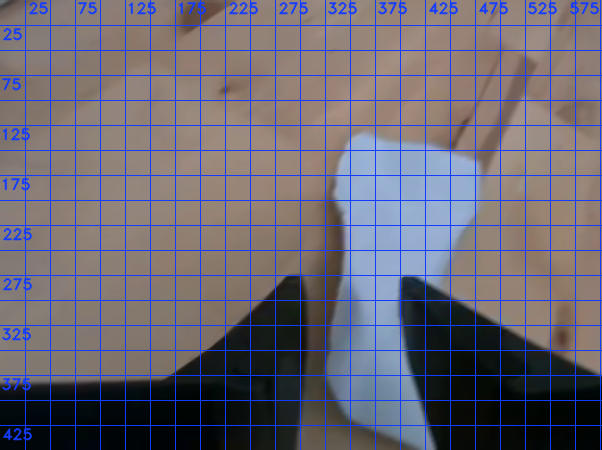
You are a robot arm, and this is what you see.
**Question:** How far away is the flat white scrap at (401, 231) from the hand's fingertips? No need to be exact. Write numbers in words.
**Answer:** four centimetres

